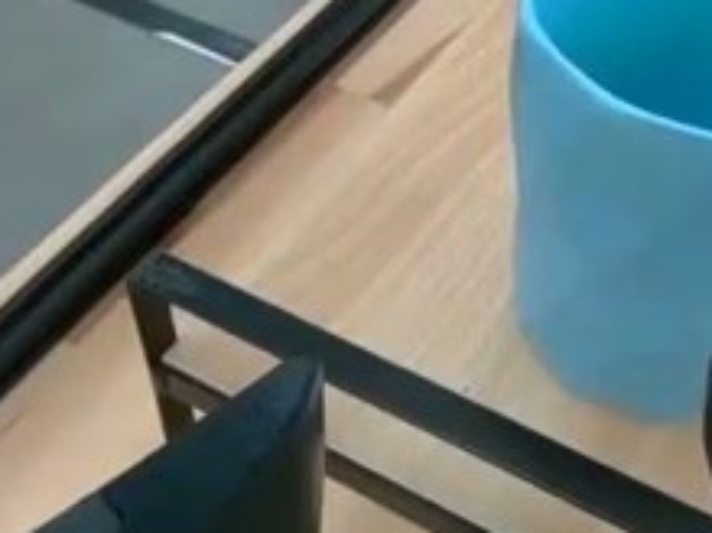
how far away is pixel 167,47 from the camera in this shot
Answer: Maybe 191.0 cm.
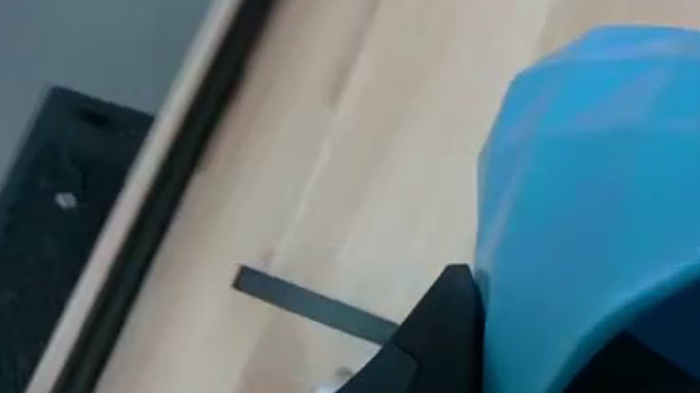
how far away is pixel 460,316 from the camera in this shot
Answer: Maybe 8.1 cm.
